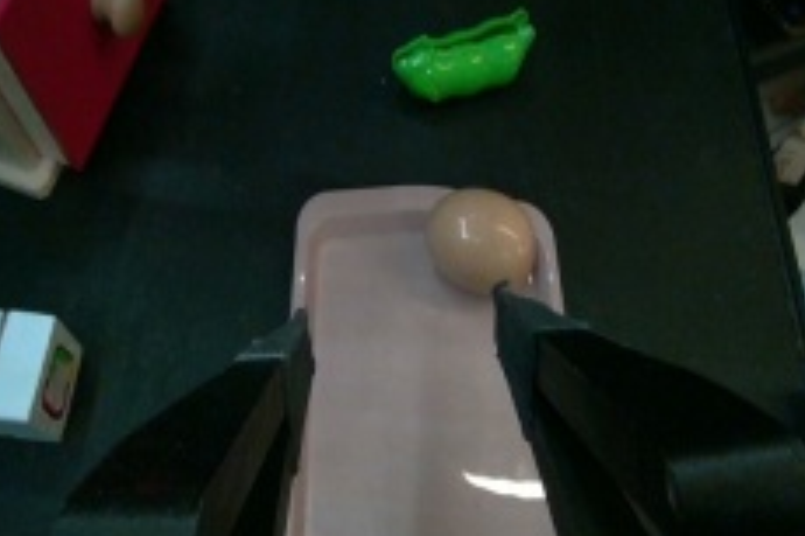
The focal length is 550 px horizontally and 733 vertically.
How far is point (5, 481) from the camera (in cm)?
25.7
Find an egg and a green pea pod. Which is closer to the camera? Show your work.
Egg: pixel (477, 239), depth: about 28.7 cm
Green pea pod: pixel (488, 57), depth: about 35.0 cm
Depths: 28.7 < 35.0
Closer: egg
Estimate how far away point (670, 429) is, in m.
0.079
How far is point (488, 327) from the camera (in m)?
0.308
